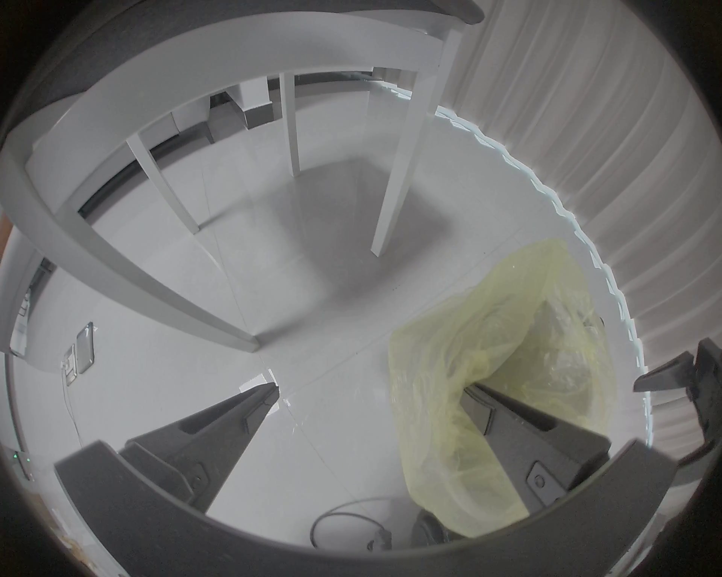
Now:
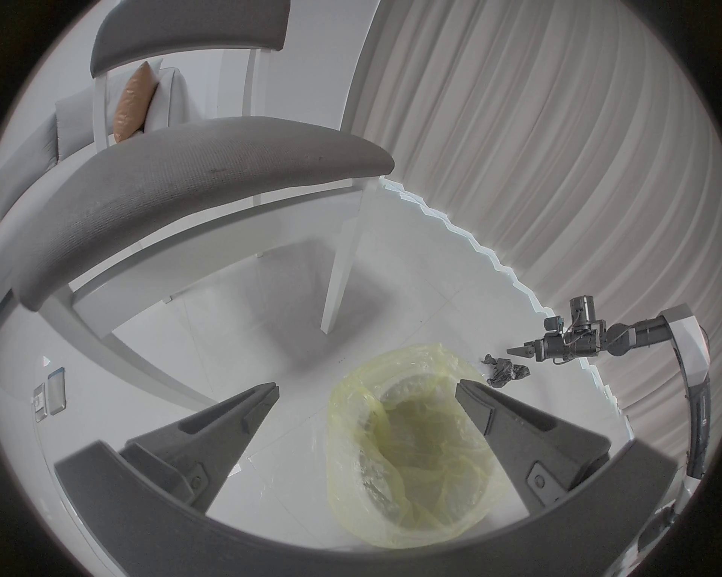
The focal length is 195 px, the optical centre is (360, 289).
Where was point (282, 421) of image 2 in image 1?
[325, 357]
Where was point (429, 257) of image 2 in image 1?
[489, 187]
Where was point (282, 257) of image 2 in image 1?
[323, 177]
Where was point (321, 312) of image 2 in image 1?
[371, 234]
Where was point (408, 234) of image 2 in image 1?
[464, 160]
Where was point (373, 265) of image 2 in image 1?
[429, 188]
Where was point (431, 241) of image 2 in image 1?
[489, 171]
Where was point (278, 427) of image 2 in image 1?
[320, 364]
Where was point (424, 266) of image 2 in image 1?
[485, 195]
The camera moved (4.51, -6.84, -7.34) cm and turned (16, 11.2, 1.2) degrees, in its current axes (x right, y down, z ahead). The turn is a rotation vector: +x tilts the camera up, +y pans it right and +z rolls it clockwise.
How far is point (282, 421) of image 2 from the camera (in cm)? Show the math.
Match in image 1: (325, 357)
Lens distortion: too large to triangulate
Depth ≈ 35.2 cm
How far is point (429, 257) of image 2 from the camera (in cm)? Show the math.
Match in image 1: (489, 187)
Lens distortion: too large to triangulate
Depth ≈ 91.4 cm
